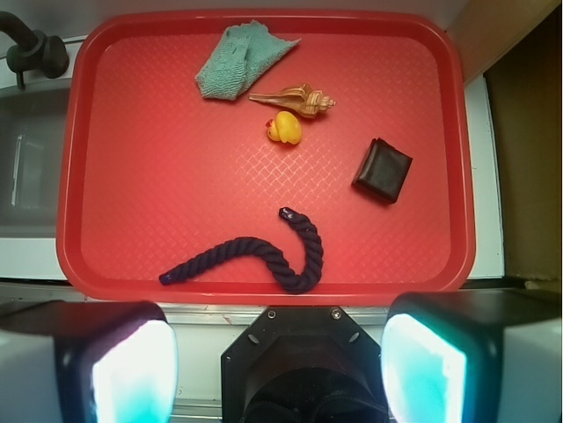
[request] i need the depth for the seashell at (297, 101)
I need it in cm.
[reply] Roughly 25.6 cm
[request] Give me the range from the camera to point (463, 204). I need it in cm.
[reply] Roughly 24.7 cm
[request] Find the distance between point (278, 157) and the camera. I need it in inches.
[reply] Roughly 10.2 in
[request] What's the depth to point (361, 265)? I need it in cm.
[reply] Roughly 25.1 cm
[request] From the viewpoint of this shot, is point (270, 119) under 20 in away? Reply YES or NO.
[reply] YES
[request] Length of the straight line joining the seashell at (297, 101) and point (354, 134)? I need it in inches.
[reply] Roughly 2.3 in
